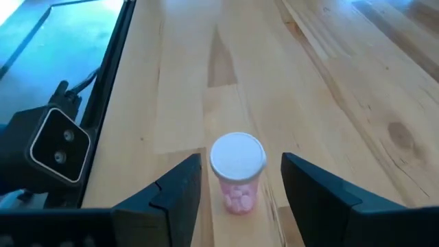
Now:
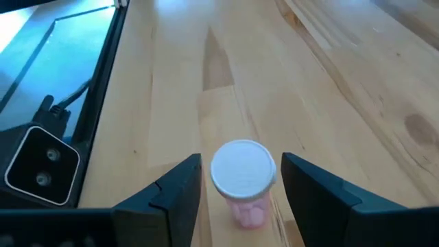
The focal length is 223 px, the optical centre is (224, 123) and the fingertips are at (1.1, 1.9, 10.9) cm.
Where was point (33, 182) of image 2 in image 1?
[52, 158]
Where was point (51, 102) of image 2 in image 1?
[66, 87]
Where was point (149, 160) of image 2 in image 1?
[155, 147]
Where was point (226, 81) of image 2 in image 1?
[230, 80]
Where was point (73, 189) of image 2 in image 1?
[84, 168]
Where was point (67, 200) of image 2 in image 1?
[79, 178]
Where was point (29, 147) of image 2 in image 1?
[49, 127]
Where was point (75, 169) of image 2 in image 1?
[86, 150]
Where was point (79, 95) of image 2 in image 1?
[88, 82]
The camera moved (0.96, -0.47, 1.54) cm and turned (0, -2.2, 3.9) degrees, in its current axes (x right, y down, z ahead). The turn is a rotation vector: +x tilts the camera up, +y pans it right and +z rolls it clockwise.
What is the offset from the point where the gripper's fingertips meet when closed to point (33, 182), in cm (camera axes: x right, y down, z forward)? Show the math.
Same point in image 1: (52, 158)
Lens distortion: small
With the camera's turn undone = (52, 158) rotated by (0, 2.2, -3.9) degrees = (68, 168)
Shift in x = 68 - 33 = 35 px
Pixels from centre = 68 - 224 = -156 px
Depth = (focal length × move right - pixels from centre × move ahead) / shift = (223 × 0.96 - (-156) × 1.54) / 35 = (214.08 - (-240.24)) / 35 = 454.32 / 35 = 13.0 cm
Right of the camera ≈ -11.3 cm
Down from the camera ≈ 3.5 cm
Offset = (right, down, depth) - fingertips = (-11.3, 3.5, 13.0) - (1.1, 1.9, 10.9) = (-12.4, 1.6, 2.1) cm
Between the fingers? no
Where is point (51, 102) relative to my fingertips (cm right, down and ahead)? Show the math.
Same point in image 1: (66, 87)
Lens distortion: small
With the camera's turn undone = (66, 87) rotated by (0, 2.2, -3.9) degrees = (77, 98)
Shift in x = 77 - 51 = 26 px
Pixels from centre = 77 - 224 = -147 px
Depth = (focal length × move right - pixels from centre × move ahead) / shift = (223 × 0.96 - (-147) × 1.54) / 26 = (214.08 - (-226.38)) / 26 = 440.46 / 26 = 16.9 cm
Right of the camera ≈ -13.3 cm
Down from the camera ≈ -1.6 cm
Offset = (right, down, depth) - fingertips = (-13.3, -1.6, 16.9) - (1.1, 1.9, 10.9) = (-14.4, -3.5, 6.0) cm
Between the fingers? no
